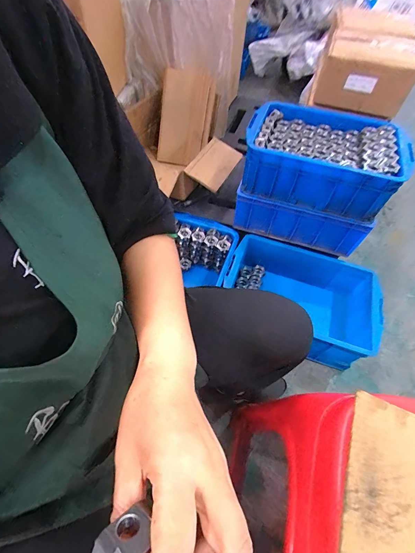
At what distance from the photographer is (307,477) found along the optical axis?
0.327 meters

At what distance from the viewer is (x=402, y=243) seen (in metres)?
1.214

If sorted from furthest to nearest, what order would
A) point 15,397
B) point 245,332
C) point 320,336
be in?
point 320,336
point 245,332
point 15,397

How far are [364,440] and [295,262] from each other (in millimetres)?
715

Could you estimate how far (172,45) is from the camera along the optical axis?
3.219 ft

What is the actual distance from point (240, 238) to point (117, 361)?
70.9cm

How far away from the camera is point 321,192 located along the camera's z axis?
76.8cm

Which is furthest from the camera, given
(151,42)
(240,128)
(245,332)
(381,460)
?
(240,128)

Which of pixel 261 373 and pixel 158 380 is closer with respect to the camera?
pixel 158 380

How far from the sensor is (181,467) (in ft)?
0.458

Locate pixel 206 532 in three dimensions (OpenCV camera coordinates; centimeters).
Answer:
(0.0, 13.6, 13.7)

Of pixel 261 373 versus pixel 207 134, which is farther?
pixel 207 134

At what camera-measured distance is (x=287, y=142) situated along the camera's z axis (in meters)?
0.824

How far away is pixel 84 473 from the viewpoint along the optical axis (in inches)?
11.02

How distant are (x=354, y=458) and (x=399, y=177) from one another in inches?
26.30

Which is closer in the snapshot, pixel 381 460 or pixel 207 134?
pixel 381 460

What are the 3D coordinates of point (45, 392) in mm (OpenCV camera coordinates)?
(-116, 83, 184)

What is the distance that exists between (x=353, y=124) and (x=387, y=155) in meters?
0.198

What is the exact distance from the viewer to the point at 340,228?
0.824 m

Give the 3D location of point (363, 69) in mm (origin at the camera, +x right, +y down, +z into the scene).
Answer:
(467, -620, 850)

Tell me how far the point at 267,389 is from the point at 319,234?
50.8 cm

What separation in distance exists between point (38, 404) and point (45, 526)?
177 mm

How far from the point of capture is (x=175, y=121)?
109.2 centimetres
